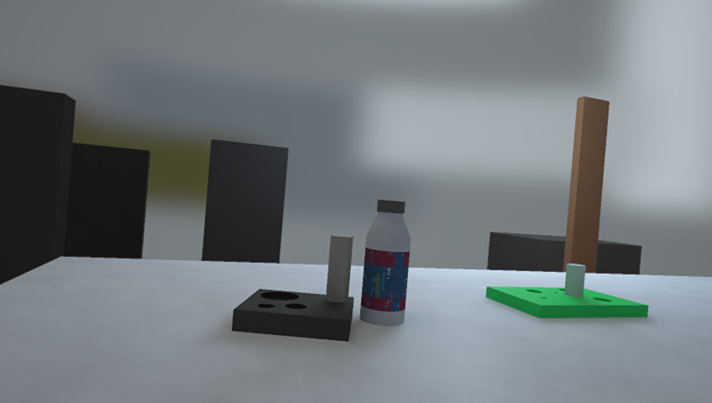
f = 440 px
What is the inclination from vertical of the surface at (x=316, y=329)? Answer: ~0 degrees
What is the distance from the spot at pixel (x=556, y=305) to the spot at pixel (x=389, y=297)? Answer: ~9 inches
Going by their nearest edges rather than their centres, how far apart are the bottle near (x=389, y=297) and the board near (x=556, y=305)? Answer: ~7 inches
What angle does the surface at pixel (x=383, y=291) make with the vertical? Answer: ~0 degrees
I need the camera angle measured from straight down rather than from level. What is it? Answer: ~90 degrees
